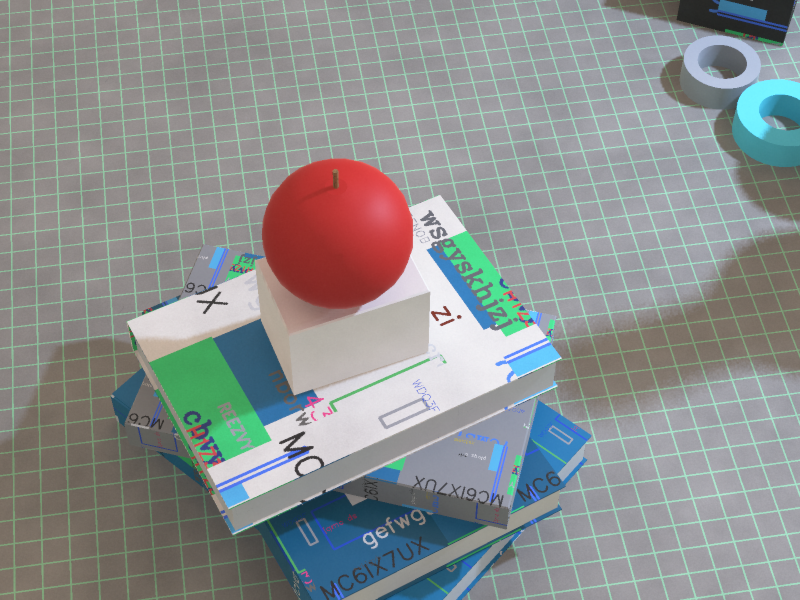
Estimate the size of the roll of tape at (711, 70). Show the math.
Physical size: about 4.9 cm
Edges: (682, 63), (756, 81)
Size in pixels = sqrt((756 - 682)^2 + (81 - 63)^2) = 76 px
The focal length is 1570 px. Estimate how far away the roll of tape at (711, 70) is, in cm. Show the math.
Depth = focal length * physical size / size in pixels = 1570 * 4.9 / 76 = 101.2 cm
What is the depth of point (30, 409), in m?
0.874
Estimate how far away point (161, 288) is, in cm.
92.8
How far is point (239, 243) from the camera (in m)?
0.949
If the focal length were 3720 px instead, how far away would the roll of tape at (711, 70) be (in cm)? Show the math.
Depth = focal length * physical size / size in pixels = 3720 * 4.9 / 76 = 239.8 cm
